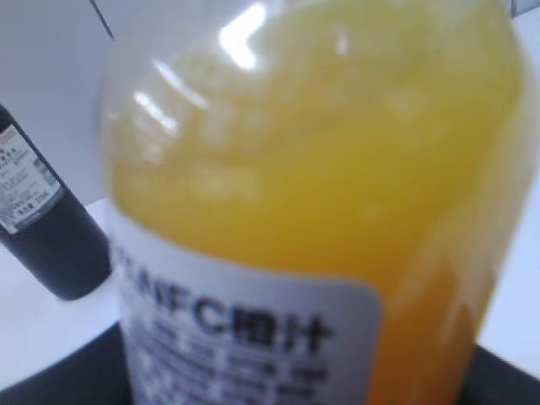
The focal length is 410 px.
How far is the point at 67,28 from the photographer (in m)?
0.370

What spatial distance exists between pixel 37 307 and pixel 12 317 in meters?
0.022

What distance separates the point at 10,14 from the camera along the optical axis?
13.91 inches

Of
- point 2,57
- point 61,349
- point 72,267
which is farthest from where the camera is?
point 2,57

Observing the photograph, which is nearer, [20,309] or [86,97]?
[20,309]

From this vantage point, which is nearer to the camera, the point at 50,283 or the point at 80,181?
the point at 50,283

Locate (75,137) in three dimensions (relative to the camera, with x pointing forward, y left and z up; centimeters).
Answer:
(42.0, 19.8, 5.2)

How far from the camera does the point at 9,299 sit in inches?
13.89

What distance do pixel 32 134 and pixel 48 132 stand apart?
1.6 centimetres

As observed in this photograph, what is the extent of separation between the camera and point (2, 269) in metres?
0.396

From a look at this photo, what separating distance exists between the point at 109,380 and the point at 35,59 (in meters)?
0.390

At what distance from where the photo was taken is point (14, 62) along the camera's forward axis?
14.71 inches

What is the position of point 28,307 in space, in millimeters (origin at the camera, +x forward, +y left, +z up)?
(334, 195, -95)

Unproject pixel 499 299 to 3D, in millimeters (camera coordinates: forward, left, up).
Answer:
(203, -110, -53)

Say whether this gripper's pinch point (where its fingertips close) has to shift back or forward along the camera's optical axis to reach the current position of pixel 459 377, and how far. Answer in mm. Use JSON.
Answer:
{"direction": "back", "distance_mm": 48}

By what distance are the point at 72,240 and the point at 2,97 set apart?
171 millimetres

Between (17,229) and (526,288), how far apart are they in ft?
1.038

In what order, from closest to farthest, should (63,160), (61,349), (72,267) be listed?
1. (61,349)
2. (72,267)
3. (63,160)

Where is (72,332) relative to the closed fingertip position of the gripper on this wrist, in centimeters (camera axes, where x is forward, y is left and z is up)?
(17.2, 14.1, -6.8)

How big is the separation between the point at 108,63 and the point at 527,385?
0.406 meters

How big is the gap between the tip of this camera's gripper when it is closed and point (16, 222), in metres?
0.250

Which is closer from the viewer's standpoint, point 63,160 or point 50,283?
point 50,283

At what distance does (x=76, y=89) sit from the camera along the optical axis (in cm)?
39.7

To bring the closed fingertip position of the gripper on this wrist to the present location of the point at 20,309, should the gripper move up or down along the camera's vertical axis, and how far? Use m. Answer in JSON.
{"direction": "down", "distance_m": 0.064}

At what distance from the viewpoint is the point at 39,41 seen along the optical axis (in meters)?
0.370

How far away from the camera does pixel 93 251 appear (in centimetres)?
33.3

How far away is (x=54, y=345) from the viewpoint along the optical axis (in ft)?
0.947
